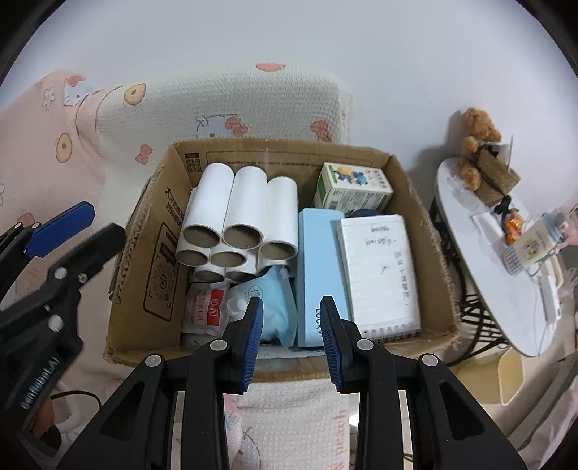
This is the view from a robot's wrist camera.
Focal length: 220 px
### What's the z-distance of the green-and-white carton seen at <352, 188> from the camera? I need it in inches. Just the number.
9.0

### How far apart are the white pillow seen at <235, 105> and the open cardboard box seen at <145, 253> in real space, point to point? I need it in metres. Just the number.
0.307

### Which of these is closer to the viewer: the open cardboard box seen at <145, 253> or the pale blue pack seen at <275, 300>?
open cardboard box

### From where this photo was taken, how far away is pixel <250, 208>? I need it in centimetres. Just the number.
22.0

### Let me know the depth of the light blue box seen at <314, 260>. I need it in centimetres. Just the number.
21.7

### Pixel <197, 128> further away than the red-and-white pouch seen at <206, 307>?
Yes

